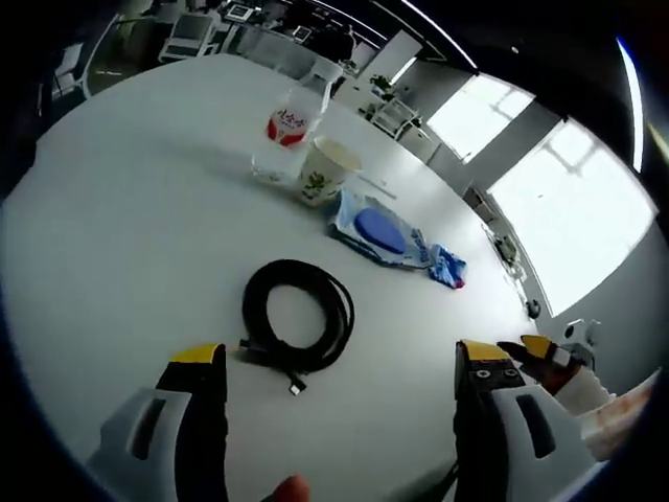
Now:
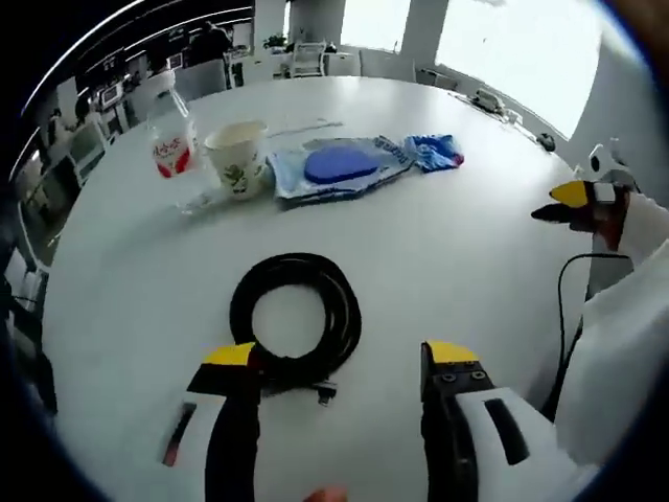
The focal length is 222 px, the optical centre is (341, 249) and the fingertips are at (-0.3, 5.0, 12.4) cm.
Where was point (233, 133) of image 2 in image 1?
[334, 149]
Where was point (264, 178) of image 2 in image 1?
[330, 201]
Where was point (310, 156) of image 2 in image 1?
[365, 209]
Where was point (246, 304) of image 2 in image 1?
[267, 283]
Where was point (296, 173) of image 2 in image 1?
[350, 214]
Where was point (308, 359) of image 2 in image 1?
[296, 351]
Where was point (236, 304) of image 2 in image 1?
[258, 278]
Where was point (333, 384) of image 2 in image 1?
[306, 381]
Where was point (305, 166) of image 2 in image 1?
[358, 214]
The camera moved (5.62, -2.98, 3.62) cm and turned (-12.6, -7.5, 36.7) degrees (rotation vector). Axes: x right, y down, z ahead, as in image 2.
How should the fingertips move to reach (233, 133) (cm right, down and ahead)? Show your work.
In image 1: (334, 149)
Lens distortion: too large to triangulate
Depth by eye ≈ 21.2 cm
Right of the camera ≈ -12.6 cm
Down from the camera ≈ -13.6 cm
From the fingertips = (right, down, depth) − fingertips = (-12.6, -13.6, 21.2) − (-0.3, 5.0, 12.4) = (-12.3, -18.6, 8.8) cm
Between the fingers? no
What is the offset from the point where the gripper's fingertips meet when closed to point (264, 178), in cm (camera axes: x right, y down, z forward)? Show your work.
In image 1: (330, 201)
Lens distortion: too large to triangulate
Depth by eye ≈ 25.3 cm
Right of the camera ≈ -9.4 cm
Down from the camera ≈ -8.7 cm
From the fingertips = (right, down, depth) − fingertips = (-9.4, -8.7, 25.3) − (-0.3, 5.0, 12.4) = (-9.1, -13.7, 12.9) cm
Between the fingers? no
